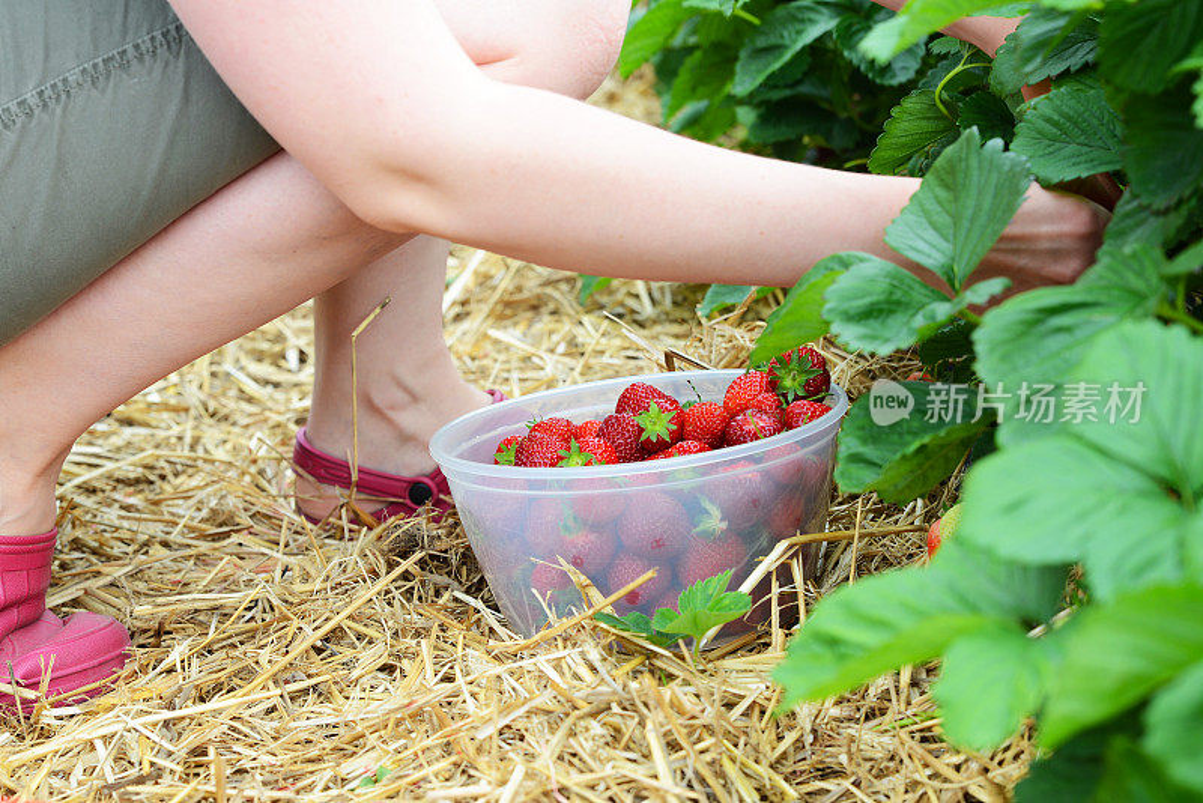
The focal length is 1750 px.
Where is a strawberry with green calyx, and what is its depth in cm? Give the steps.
Location: (654, 527)
Opposite edges: (618, 519), (687, 534)
Apparent span = sqrt((687 - 618)^2 + (534 - 519)^2) = 71 px
Actual span ≈ 4.1 cm
Depth = focal length * actual span / apparent span = 1750 * 4.1 / 71 = 101.1 cm
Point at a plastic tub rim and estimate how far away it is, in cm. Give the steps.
Location: (623, 468)
Opposite edges: (430, 453), (842, 417)
Apparent span = sqrt((842 - 430)^2 + (453 - 417)^2) = 414 px
Actual span ≈ 24.7 cm
Depth = focal length * actual span / apparent span = 1750 * 24.7 / 414 = 104.4 cm
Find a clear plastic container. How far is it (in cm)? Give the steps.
Location: (632, 503)
Opposite edges: (460, 515), (827, 490)
Apparent span = sqrt((827 - 460)^2 + (515 - 490)^2) = 368 px
Actual span ≈ 21.4 cm
Depth = focal length * actual span / apparent span = 1750 * 21.4 / 368 = 101.8 cm
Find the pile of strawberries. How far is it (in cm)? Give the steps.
Location: (680, 421)
Opposite edges: (493, 460), (830, 385)
Apparent span = sqrt((830 - 493)^2 + (460 - 385)^2) = 345 px
Actual span ≈ 21.2 cm
Depth = focal length * actual span / apparent span = 1750 * 21.2 / 345 = 107.5 cm
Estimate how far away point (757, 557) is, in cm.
102.9
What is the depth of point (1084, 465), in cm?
72.2
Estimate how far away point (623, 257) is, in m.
0.936
